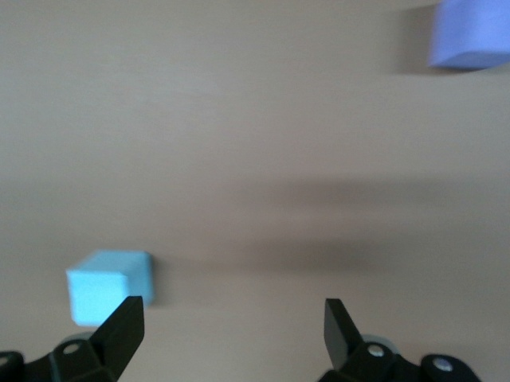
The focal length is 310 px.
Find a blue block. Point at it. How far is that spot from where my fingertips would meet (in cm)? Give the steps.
Where the fingertips would meet: at (236, 304), depth ≈ 16.4 cm
Blue block: at (107, 287), depth ≈ 31.6 cm
Ahead = object depth − fingertip depth = 31.6 − 16.4 = 15.2 cm
Right of the fingertips ≈ -14.3 cm
Down from the fingertips ≈ 3.9 cm
Distance = √(ahead² + right² + down²) = √(15.2² + (-14.3)² + 3.9²) = 21.2 cm
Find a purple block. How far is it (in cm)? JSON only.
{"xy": [470, 33], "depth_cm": 25.9}
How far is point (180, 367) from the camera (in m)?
0.399
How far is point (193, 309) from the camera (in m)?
0.383
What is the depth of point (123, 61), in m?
0.332
